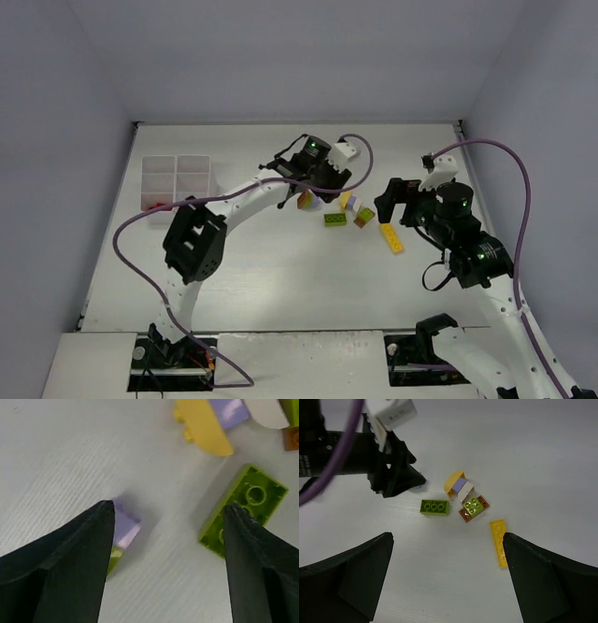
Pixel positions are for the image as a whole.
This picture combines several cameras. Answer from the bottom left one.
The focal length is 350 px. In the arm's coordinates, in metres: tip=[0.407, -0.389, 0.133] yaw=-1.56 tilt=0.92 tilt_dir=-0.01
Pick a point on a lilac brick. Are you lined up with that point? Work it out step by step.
Lilac brick: at (124, 524)
Going straight down, the gripper lands at: (168, 500)
Gap right in the image ~ -0.026 m
Gap up in the image ~ -0.015 m
Image right, in the arm's axes = (cos(yaw), sin(yaw)) = (cos(-1.56), sin(-1.56)) = (0.011, -1.000)
Image up, in the arm's axes = (-sin(yaw), cos(yaw)) = (1.000, 0.011)
Move = gap right * image right + gap up * image up = -0.026 * (0.011, -1.000) + (-0.015) * (1.000, 0.011) = (-0.015, 0.026) m
Goal = tip + move = (0.407, -0.389) + (-0.015, 0.026) = (0.392, -0.363) m
Length of the move = sqrt((-0.015)**2 + 0.026**2) = 0.030 m
Lined up (within 0.02 m)? 0.030 >= 0.02, so no
